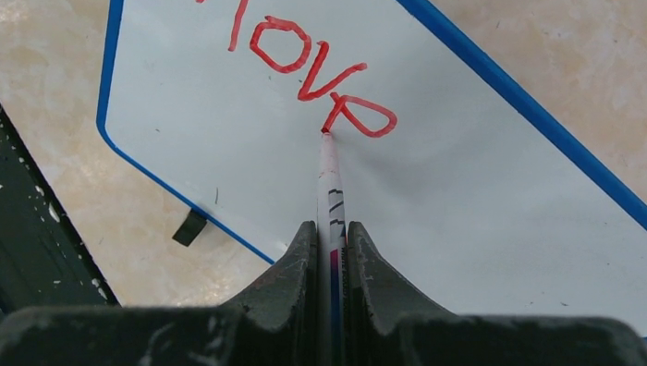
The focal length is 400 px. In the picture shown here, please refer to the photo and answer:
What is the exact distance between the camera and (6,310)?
298 millimetres

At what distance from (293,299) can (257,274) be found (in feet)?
0.822

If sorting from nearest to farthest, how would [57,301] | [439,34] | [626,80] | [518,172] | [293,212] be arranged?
[439,34]
[518,172]
[293,212]
[57,301]
[626,80]

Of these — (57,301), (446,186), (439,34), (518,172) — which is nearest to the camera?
(439,34)

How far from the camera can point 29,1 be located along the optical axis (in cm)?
27.6

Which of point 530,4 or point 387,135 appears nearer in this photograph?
point 387,135

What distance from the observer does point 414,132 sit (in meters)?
0.161

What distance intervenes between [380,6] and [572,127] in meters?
0.281

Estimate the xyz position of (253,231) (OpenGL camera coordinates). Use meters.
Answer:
(-0.046, -0.032, -0.271)

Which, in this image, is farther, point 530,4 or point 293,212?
point 530,4

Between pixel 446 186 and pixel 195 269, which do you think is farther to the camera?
pixel 195 269

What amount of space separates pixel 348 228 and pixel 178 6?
122mm

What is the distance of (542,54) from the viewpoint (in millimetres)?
319

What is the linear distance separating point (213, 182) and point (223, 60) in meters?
0.091

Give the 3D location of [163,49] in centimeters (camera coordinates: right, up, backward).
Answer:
(-7.7, 6.4, -19.4)

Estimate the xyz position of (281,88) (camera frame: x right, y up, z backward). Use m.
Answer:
(-0.018, 0.042, -0.177)

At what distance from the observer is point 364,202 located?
203 millimetres

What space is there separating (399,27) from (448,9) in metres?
0.206

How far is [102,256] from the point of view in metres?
0.303

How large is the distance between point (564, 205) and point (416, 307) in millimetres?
113

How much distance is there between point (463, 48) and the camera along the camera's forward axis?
5.03 inches

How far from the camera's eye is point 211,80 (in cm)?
19.4

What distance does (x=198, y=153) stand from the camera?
238mm
